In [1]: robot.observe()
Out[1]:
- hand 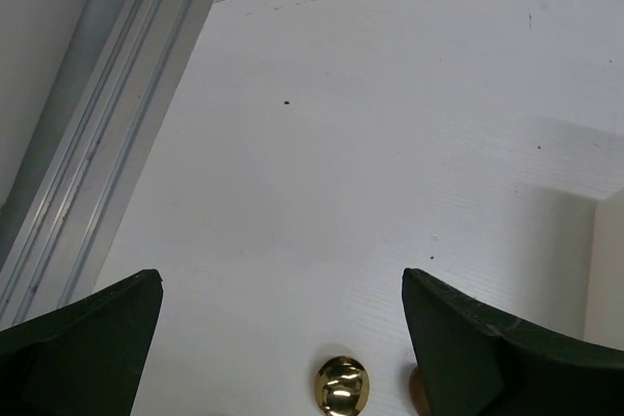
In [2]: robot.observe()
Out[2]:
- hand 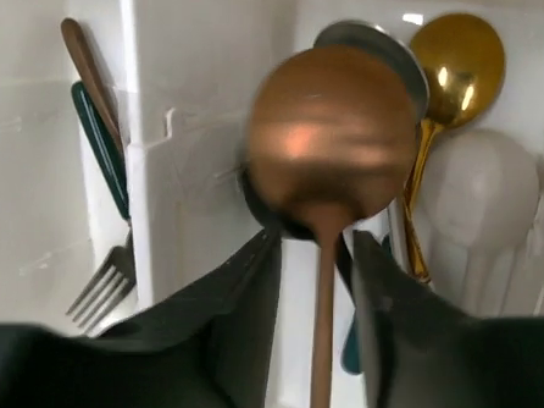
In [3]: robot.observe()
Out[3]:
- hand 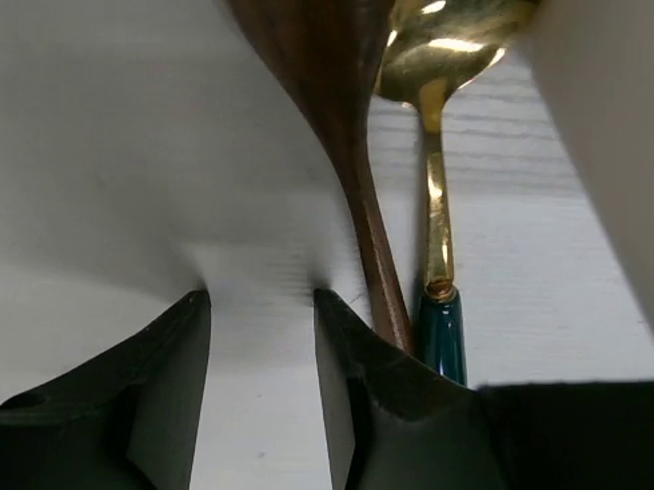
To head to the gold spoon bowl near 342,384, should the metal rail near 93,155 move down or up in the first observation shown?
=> down
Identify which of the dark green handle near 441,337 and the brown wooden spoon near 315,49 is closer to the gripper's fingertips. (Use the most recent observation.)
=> the dark green handle
